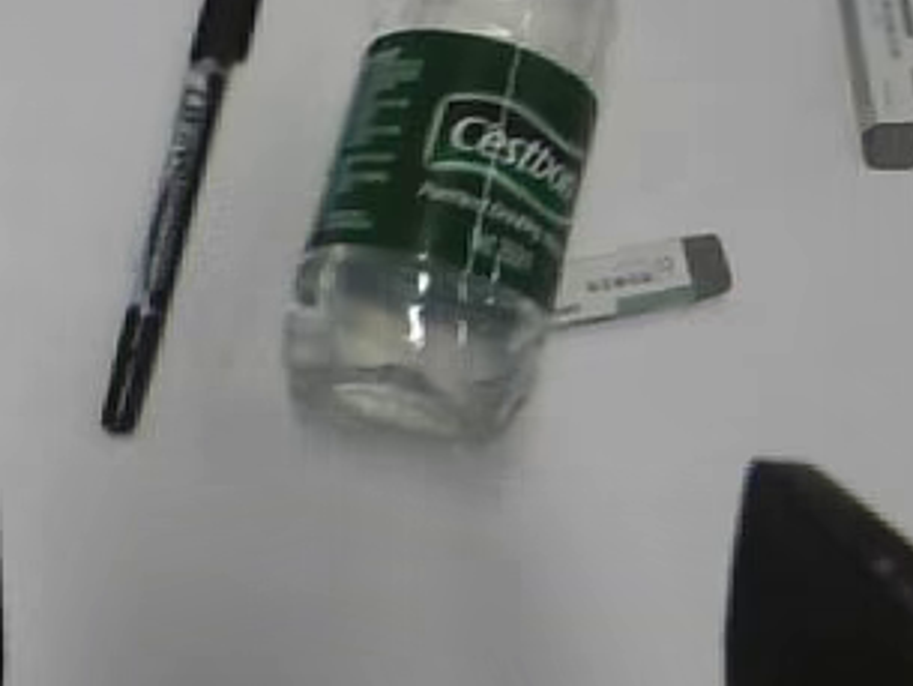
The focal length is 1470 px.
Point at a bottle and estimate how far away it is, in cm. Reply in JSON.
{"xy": [432, 262], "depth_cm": 31.2}
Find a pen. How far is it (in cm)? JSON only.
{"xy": [226, 22], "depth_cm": 37.2}
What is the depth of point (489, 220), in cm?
31.5
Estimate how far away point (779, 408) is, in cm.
37.0
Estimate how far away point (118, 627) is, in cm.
33.4
